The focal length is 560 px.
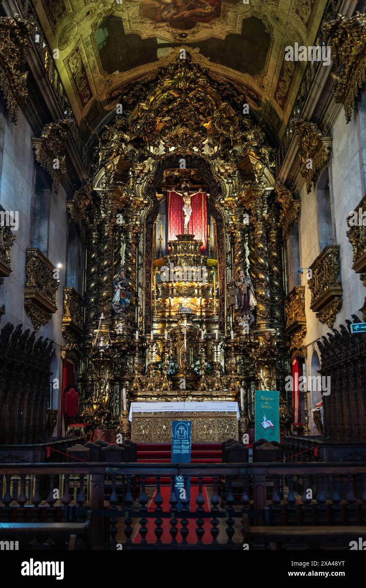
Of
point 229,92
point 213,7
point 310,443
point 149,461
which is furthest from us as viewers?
point 229,92

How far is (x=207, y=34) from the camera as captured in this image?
17.4 metres

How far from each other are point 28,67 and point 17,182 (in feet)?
7.98

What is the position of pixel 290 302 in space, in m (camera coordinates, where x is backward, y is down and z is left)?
(-17.17, 0.26, -3.26)

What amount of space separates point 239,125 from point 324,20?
21.6ft

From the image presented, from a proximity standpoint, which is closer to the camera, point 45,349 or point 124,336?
point 45,349

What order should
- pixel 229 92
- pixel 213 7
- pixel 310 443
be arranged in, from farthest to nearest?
pixel 229 92, pixel 213 7, pixel 310 443

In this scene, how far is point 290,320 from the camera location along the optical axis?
16938 millimetres

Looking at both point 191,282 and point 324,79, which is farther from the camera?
point 191,282

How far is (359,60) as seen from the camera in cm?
1012

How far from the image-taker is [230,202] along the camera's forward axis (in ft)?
62.3

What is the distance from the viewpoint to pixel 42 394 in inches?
488

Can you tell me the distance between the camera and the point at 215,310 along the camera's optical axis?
18.5m

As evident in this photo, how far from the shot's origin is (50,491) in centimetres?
595

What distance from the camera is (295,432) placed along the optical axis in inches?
627

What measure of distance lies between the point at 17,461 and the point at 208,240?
485 inches

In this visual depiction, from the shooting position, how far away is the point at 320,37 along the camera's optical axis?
524 inches

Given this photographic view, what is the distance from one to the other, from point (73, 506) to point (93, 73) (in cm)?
1456

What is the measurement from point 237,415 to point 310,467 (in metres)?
7.83

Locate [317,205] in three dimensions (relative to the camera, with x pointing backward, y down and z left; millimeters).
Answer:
(-14375, -2243, -3431)

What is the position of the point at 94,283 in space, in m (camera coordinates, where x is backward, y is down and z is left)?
(-18.30, -0.34, 2.88)

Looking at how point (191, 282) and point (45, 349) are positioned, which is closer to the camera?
point (45, 349)

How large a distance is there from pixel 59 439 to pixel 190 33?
41.7ft
